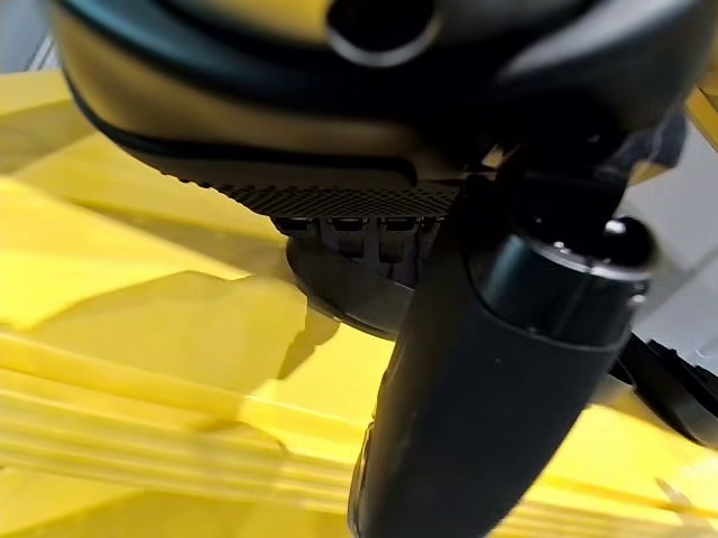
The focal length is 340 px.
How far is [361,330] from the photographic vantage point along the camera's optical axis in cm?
19.3

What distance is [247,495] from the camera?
0.119m

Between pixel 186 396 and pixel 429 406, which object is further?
pixel 186 396

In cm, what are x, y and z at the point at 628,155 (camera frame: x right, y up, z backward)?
(4.0, 2.0, -5.3)

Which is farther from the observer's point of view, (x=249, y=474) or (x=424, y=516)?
(x=249, y=474)

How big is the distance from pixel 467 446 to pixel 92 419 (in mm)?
115

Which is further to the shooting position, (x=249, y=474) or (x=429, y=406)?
(x=249, y=474)

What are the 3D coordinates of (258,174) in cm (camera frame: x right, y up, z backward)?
(-2.3, 2.2, -6.8)

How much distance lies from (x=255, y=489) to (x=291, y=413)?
27 mm

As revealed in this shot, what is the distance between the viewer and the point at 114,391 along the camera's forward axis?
115 mm

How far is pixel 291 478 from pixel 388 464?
0.205 feet

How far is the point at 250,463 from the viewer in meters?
0.118

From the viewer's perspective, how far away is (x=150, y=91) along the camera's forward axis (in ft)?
0.164

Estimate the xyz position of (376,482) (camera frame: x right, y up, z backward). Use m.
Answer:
(0.000, -0.047, -0.080)

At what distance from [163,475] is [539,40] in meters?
0.149

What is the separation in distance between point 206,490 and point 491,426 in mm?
107

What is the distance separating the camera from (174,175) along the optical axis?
2.77 inches

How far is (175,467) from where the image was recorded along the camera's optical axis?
114 millimetres

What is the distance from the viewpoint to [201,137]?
0.189 feet

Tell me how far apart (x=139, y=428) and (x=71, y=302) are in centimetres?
6.3

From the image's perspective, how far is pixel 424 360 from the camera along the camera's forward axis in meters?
0.064
